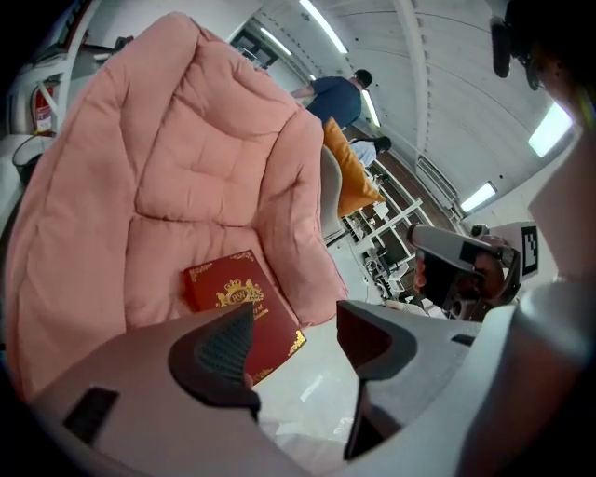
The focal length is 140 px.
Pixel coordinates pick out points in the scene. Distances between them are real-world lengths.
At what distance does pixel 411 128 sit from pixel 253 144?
12.857 ft

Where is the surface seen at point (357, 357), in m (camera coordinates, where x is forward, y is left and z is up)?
(0.063, -0.035, -0.070)

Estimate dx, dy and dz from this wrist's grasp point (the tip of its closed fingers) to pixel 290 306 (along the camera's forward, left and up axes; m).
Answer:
(0.253, 0.027, -0.142)

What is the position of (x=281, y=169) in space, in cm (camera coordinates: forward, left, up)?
(44.0, 5.1, 22.3)

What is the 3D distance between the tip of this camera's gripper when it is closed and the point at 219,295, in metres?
0.234

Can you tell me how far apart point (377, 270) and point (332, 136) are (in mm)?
3283

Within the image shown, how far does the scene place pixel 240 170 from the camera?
0.397 m

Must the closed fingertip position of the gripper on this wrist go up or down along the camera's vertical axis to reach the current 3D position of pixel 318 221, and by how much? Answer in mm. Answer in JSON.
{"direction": "up", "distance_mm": 103}

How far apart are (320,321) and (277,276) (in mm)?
178

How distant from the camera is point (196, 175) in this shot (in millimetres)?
314

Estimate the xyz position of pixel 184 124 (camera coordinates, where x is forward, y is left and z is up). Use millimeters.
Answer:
(232, 272, 272)

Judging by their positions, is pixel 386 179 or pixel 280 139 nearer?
pixel 280 139

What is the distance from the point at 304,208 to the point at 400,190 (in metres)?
4.024

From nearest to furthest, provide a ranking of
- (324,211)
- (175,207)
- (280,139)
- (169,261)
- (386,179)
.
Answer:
1. (169,261)
2. (175,207)
3. (280,139)
4. (324,211)
5. (386,179)

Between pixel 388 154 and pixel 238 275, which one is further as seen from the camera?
pixel 388 154

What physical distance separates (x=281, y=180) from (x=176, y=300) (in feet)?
1.429

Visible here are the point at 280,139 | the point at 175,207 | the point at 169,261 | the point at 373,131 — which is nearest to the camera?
the point at 169,261

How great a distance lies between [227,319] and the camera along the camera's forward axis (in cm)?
6.2

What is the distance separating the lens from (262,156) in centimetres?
42.5

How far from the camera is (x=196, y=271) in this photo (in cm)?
25.9

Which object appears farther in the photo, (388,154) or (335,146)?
(388,154)

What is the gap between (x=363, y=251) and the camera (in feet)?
10.823

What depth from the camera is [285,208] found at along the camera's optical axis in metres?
0.427

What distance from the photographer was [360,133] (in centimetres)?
384.0

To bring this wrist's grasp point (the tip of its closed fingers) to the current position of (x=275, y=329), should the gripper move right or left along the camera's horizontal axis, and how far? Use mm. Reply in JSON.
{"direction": "left", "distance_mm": 56}

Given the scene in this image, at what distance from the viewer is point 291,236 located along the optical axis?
0.393 meters

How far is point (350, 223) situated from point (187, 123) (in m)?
3.567
